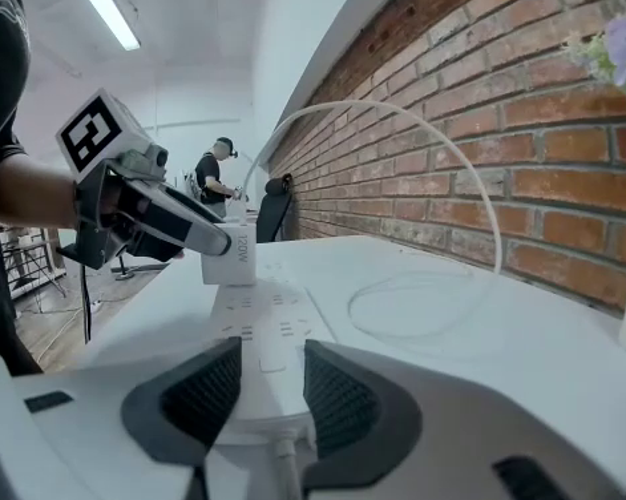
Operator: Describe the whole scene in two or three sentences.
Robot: A hand-held gripper holds a white charger above a white power strip on a white table, while another gripper's dark jaws frame the bottom of the view. A white cable arcs up from the charger and loops down onto the table beside a red brick wall. In the background, a person in a dark cap and dark top stands near a black chair.
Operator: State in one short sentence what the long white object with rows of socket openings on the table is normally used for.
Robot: It is used to supply power to several plugged-in devices from one outlet.
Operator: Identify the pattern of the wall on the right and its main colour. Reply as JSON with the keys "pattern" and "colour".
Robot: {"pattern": "brick", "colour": "red-orange"}
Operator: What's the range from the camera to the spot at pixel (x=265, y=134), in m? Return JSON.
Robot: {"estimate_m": 1.66}
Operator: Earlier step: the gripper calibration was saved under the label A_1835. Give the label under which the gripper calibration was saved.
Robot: A_1835
